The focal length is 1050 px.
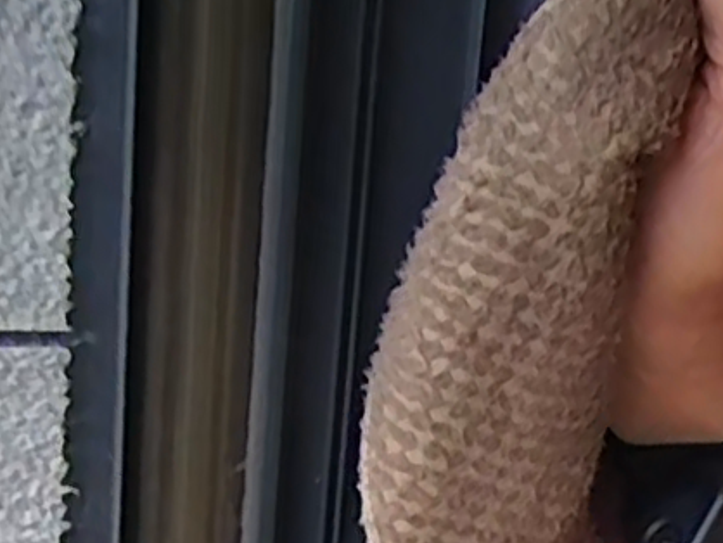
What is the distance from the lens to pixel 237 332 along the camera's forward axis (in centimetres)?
27.1

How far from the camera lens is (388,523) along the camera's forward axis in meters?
0.24

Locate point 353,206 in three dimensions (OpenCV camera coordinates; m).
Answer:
(-0.002, -0.017, 0.269)

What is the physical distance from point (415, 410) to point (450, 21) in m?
0.10

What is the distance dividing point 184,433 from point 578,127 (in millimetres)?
127

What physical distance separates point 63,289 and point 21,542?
72 millimetres

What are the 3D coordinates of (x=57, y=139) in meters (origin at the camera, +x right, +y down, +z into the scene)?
(-0.077, -0.033, 0.267)

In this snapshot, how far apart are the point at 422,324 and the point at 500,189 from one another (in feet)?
0.12

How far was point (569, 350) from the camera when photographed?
0.778 ft

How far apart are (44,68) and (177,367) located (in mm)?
82

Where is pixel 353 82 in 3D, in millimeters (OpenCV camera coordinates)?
(-2, -47, 260)

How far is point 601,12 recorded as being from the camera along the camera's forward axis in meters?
0.23

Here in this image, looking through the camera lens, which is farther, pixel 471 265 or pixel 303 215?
pixel 303 215

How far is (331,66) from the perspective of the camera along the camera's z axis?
10.08 inches

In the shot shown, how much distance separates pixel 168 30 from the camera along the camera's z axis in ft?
0.81

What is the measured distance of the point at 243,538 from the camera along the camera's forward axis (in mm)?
283

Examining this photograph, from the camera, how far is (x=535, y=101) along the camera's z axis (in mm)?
230

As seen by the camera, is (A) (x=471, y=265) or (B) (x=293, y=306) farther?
(B) (x=293, y=306)

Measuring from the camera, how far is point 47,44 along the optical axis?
0.863 feet

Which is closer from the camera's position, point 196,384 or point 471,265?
point 471,265

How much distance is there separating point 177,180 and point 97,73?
3.7cm
